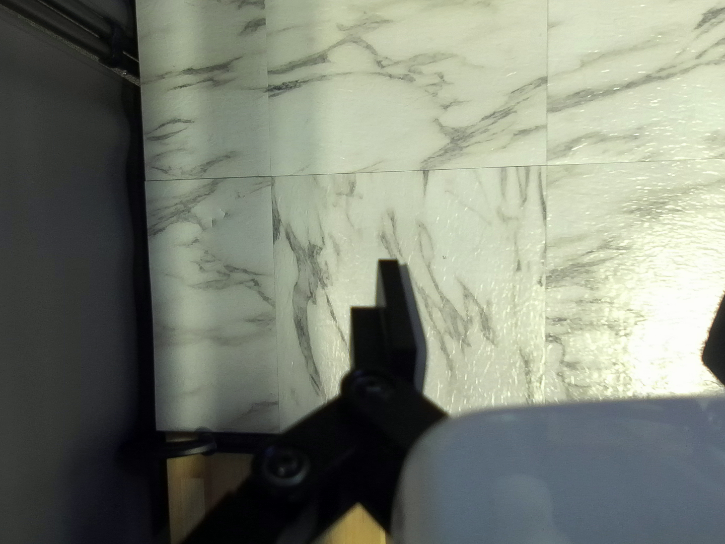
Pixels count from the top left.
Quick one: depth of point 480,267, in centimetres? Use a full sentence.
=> Seen from the camera, point 480,267 lies at a depth of 62.1 centimetres.
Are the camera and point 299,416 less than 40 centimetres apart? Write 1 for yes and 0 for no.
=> 0
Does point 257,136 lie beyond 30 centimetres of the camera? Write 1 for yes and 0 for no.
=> 1
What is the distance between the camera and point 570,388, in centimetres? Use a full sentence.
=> The depth of point 570,388 is 62.1 centimetres.
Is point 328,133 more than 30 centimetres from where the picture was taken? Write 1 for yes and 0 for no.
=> 1
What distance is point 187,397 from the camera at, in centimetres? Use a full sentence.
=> The range from the camera to point 187,397 is 65.9 centimetres.
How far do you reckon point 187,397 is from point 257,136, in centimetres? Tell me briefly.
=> Straight-line distance, point 187,397 to point 257,136: 32.7 centimetres.
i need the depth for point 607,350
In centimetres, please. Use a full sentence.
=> Point 607,350 has a depth from the camera of 61.5 centimetres.
